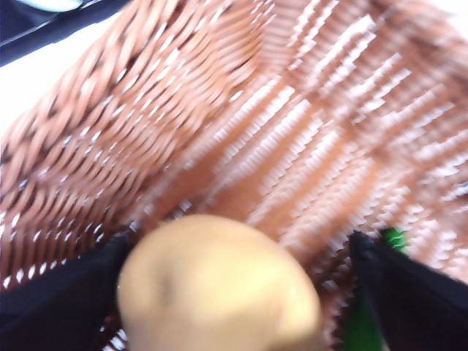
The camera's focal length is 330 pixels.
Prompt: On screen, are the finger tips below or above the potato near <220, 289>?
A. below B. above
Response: B

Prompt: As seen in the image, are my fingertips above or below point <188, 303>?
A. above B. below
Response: A

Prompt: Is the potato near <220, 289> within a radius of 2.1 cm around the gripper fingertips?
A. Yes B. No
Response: B

